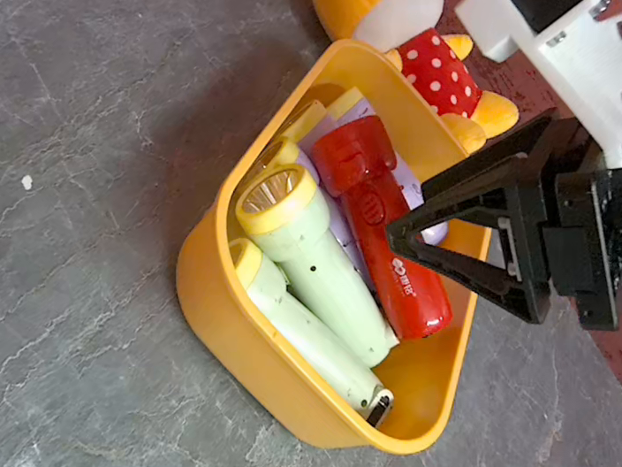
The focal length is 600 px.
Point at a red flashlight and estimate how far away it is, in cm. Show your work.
Location: (353, 156)
Edges: (343, 127), (420, 337)
Span in the image = √((420 − 343)² + (337 − 127)²) = 224 px
Real span ≈ 12.1 cm
Distance from the camera = focal length × real span ÷ span in the image = 600 × 12.1 ÷ 224 = 32.4 cm
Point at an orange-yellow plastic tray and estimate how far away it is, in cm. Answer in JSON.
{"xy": [418, 371], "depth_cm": 34.3}
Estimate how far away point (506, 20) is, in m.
0.238
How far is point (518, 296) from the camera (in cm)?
26.0
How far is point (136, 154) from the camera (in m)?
0.350
